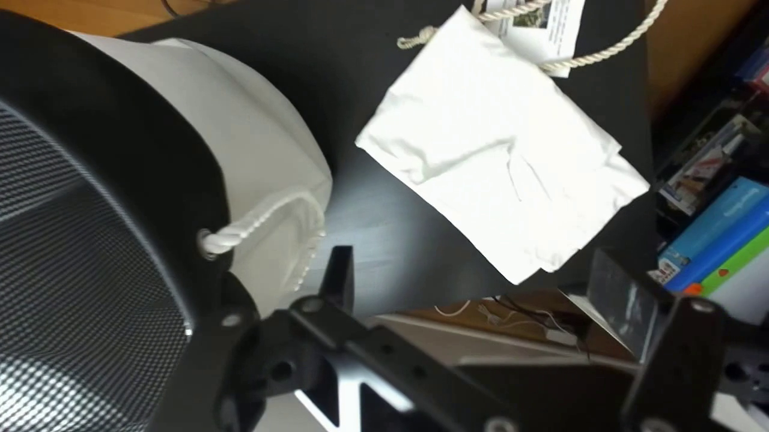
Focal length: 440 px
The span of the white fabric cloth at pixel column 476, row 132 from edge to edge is 24.2cm.
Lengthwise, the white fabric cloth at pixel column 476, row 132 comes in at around 38.2cm.
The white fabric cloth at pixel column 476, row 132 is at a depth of 64.9cm.
